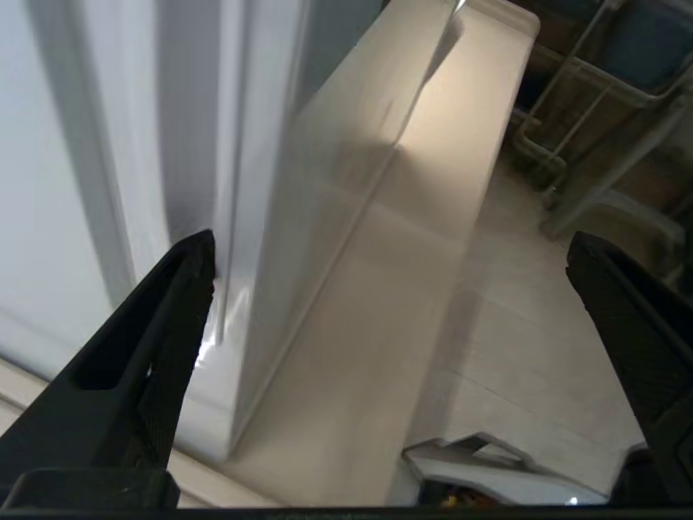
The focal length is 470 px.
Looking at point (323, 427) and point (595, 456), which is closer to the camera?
point (323, 427)

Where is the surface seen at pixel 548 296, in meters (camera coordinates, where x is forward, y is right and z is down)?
(1.792, 0.778, 0.141)

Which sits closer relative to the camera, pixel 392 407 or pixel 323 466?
pixel 323 466

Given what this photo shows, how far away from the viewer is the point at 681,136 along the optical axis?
1615 mm

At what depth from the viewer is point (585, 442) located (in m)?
1.486

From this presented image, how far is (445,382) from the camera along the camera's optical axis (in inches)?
57.28

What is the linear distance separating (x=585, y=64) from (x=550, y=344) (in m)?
1.014

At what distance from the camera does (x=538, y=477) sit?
3.865 ft

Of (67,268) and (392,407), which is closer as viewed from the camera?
(67,268)

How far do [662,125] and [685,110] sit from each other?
75 mm

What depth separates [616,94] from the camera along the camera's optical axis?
1.673 m

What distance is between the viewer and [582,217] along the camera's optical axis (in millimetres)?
1966

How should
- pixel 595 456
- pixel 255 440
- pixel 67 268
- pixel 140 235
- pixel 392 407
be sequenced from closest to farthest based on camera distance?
pixel 140 235 < pixel 67 268 < pixel 255 440 < pixel 392 407 < pixel 595 456

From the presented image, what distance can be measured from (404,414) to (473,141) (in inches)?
14.73

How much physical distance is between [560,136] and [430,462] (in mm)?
1493

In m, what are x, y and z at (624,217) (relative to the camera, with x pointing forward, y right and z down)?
(1.862, 1.120, -0.170)

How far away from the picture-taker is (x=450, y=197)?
0.512 m

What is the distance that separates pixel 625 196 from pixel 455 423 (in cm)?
115.8

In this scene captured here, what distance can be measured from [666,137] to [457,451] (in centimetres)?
134.2

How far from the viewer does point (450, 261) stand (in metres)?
0.453

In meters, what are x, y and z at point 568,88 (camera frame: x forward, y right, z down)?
(1.804, 0.860, -0.665)

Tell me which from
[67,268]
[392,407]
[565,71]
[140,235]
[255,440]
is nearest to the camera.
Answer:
[140,235]

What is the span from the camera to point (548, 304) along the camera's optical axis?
1.771 m
